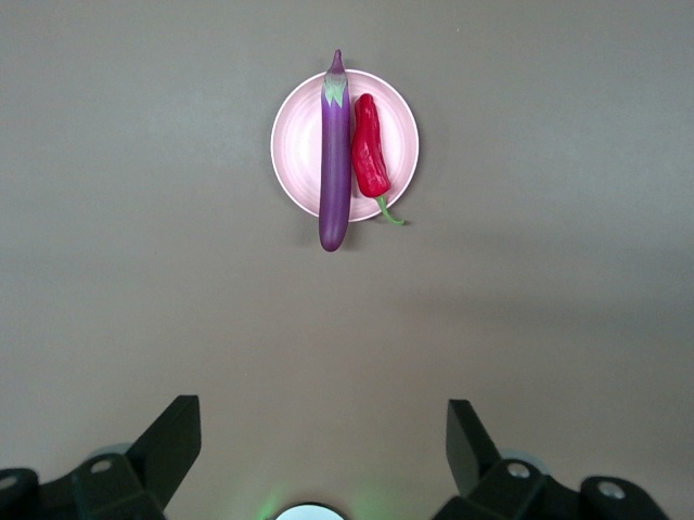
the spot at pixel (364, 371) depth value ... 25.5 inches
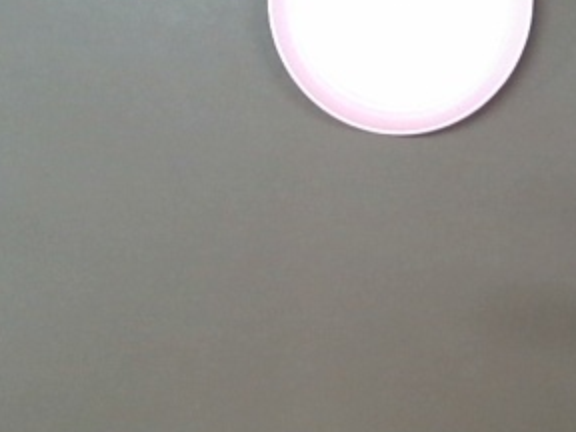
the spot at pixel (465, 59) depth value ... 23.1 inches
